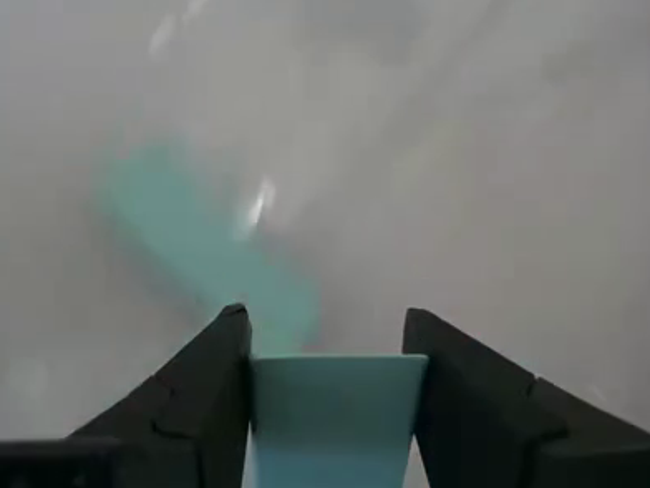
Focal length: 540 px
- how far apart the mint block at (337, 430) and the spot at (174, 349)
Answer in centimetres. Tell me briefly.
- Best guess: 11.6 cm.
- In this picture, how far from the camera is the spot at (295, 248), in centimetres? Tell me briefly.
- Estimated at 20.7 cm.
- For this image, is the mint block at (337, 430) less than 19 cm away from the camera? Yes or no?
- yes
